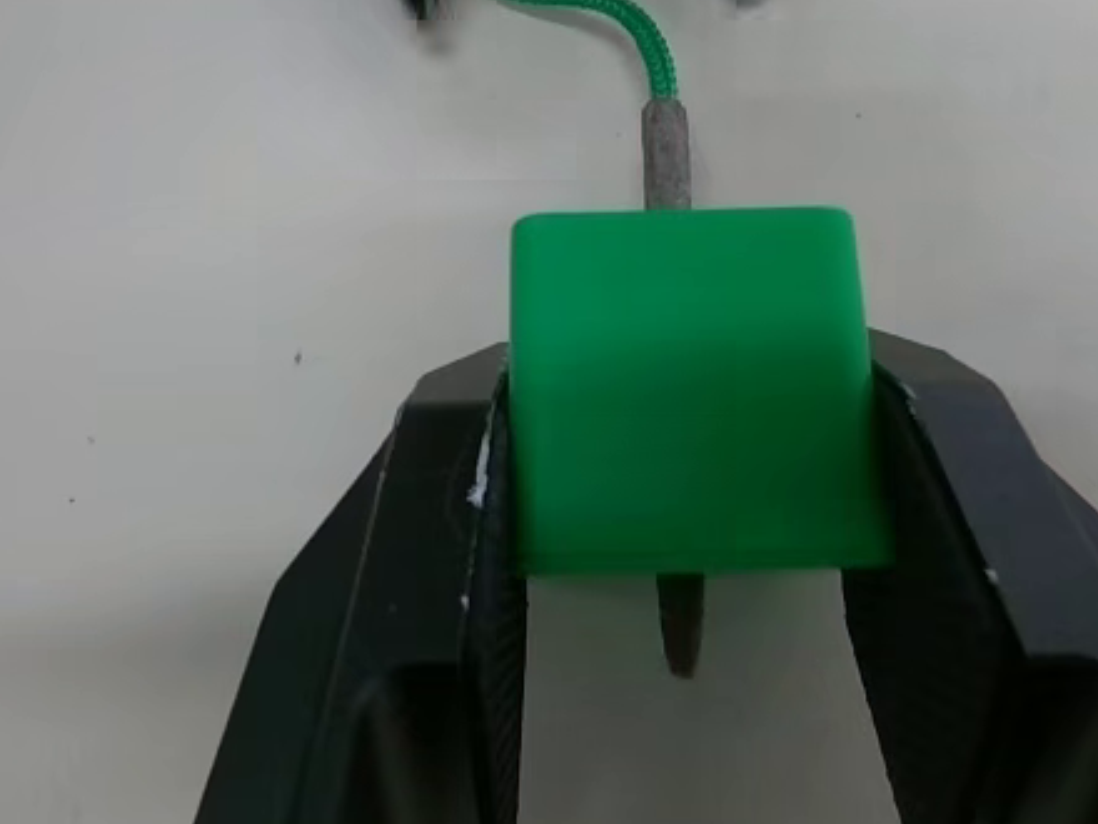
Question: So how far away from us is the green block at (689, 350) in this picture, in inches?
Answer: 3.0 in

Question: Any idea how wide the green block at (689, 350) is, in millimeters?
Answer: 28 mm

